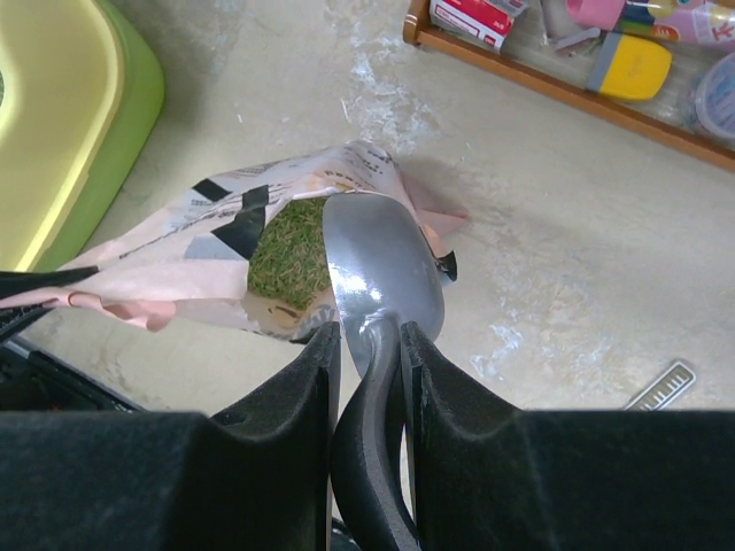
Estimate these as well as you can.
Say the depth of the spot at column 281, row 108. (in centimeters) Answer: About 44.9cm.
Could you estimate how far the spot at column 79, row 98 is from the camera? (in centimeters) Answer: About 38.4cm.
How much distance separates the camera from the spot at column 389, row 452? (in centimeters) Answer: About 10.8cm.
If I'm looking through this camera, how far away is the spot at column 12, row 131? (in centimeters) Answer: About 36.1cm.
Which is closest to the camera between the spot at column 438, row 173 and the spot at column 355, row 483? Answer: The spot at column 355, row 483.
